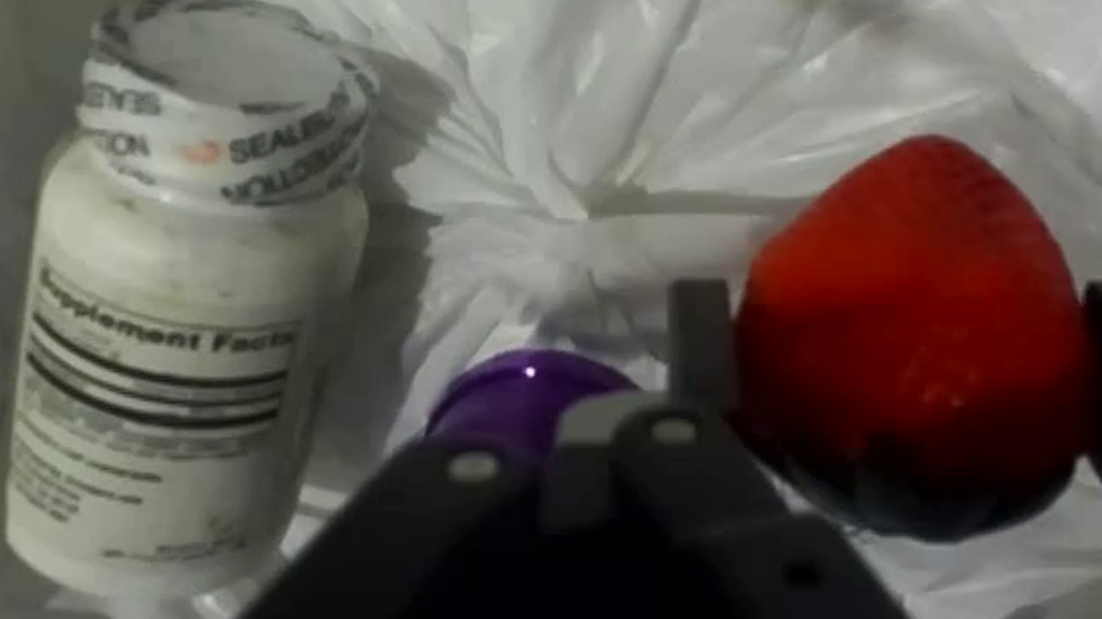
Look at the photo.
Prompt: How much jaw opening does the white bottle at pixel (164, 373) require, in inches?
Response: 1.7in

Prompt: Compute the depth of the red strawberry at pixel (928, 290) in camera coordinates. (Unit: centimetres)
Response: 15.3cm

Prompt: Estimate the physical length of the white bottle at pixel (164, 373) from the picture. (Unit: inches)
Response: 3.6in

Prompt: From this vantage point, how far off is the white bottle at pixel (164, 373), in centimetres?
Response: 18.1cm

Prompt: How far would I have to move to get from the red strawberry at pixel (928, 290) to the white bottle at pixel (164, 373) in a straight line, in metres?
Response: 0.104m

